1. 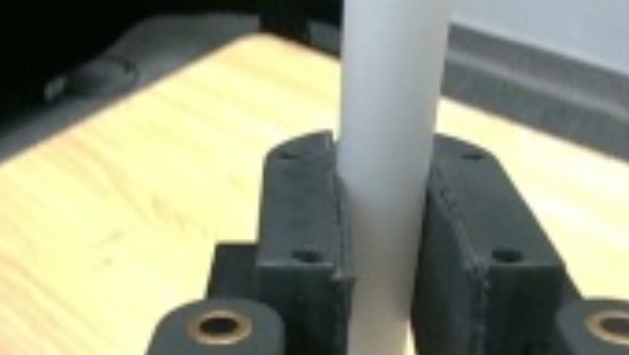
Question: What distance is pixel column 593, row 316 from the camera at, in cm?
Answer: About 7.3 centimeters from the camera.

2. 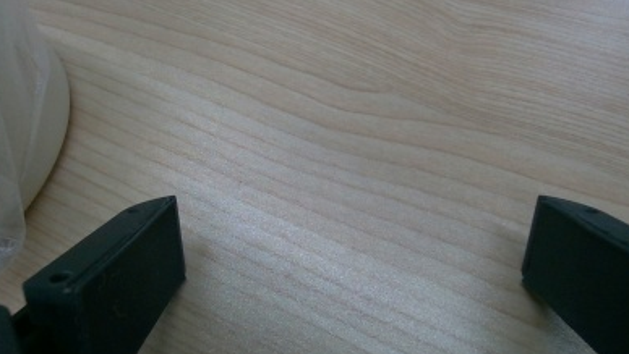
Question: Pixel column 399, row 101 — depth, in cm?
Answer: The depth is 12.5 centimeters.

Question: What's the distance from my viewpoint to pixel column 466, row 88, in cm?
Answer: 12.6 centimeters from the camera.

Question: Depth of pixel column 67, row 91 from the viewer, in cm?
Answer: The camera is 12.7 centimeters from pixel column 67, row 91.

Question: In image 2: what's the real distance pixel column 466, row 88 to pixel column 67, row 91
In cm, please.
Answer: About 14.3 centimeters apart.

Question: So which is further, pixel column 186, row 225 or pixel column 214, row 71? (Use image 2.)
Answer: Farther: pixel column 214, row 71

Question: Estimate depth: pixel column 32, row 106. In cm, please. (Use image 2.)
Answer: Looks like 10.6 centimeters.

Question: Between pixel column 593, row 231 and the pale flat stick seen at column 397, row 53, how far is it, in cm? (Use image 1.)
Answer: That's roughly 47.1 centimeters.

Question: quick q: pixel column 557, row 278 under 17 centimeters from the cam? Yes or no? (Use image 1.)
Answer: Yes.

